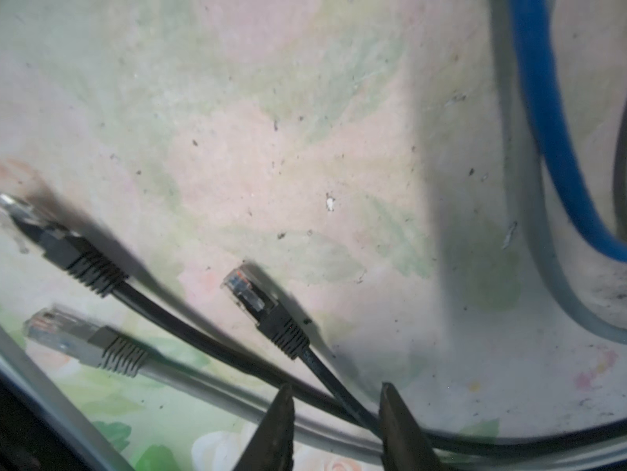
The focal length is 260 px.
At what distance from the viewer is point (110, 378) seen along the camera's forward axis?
0.438ft

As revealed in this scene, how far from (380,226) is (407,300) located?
0.037 m

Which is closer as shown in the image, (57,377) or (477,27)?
(477,27)

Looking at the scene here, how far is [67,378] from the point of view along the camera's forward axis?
133 mm

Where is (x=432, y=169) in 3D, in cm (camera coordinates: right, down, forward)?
(4.6, -2.4, 10.0)

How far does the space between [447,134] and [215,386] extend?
0.494 ft

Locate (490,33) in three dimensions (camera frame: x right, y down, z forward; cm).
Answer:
(5.9, -6.3, 8.7)

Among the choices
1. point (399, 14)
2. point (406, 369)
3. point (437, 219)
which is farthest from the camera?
point (406, 369)

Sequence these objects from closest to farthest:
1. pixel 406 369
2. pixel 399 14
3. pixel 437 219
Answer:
pixel 399 14, pixel 437 219, pixel 406 369

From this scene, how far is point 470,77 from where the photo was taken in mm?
91

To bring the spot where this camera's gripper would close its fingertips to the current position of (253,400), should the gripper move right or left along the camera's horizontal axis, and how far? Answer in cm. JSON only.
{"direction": "left", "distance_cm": 3.7}

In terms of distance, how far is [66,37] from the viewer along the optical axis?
0.295 feet

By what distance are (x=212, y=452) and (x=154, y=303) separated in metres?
0.098

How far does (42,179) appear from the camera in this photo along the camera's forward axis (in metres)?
0.104

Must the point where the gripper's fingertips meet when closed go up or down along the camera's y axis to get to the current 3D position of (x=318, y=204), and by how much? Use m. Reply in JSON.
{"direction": "up", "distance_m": 0.065}

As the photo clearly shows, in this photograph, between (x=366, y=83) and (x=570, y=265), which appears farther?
(x=570, y=265)

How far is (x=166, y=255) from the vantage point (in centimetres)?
11.3

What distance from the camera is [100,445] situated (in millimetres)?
148

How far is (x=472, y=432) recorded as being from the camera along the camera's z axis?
14.7 centimetres

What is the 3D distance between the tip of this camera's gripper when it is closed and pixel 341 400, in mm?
34

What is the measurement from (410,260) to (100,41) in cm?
12.9

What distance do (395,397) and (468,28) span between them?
0.115m

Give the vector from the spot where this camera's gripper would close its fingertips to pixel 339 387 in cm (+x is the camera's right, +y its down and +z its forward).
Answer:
(0.6, 1.2, 2.9)

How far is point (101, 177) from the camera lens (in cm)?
10.3

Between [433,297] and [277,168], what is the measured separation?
87mm

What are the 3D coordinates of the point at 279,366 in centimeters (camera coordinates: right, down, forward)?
(-1.7, 6.1, 13.1)

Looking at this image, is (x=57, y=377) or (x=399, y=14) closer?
(x=399, y=14)
